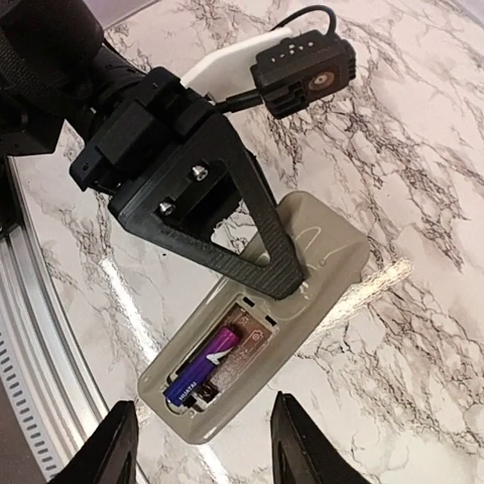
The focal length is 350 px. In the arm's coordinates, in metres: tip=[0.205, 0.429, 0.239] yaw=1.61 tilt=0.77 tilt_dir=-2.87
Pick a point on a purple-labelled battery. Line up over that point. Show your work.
Purple-labelled battery: pixel (203, 365)
Going straight down, the gripper lands at: (229, 387)
Gap right in the image ≈ -0.012 m
Gap up in the image ≈ 0.010 m
Image right, in the arm's axes = (cos(yaw), sin(yaw)) = (cos(1.61), sin(1.61)) = (-0.039, 0.999)
Image up, in the arm's axes = (-sin(yaw), cos(yaw)) = (-0.999, -0.039)
Move = gap right * image right + gap up * image up = -0.012 * (-0.039, 0.999) + 0.010 * (-0.999, -0.039) = (-0.010, -0.012) m
New position = tip + move = (0.205, 0.429) + (-0.010, -0.012) = (0.195, 0.417) m
Distance to move = sqrt((-0.010)^2 + (-0.012)^2) = 0.016 m
Lined up to begin with (within 0.02 m)? 0.016 < 0.02, so yes
